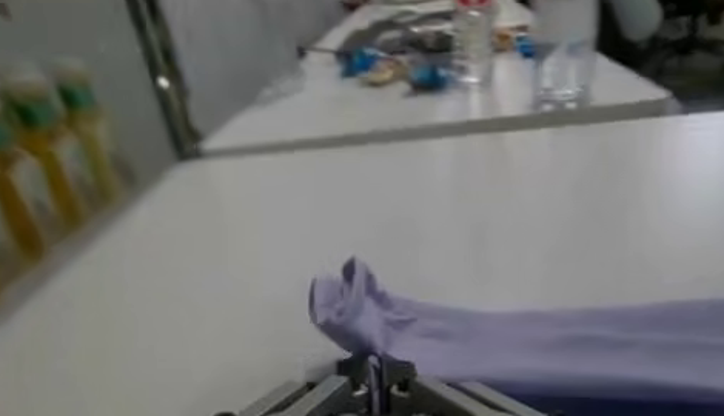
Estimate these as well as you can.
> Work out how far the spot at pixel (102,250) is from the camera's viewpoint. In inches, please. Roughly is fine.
18
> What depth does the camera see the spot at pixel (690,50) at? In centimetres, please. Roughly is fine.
347
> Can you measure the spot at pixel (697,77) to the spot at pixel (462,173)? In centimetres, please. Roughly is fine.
341
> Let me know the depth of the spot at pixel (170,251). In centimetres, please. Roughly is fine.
44
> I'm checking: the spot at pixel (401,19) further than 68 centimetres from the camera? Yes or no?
yes
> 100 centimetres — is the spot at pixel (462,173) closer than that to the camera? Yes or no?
yes
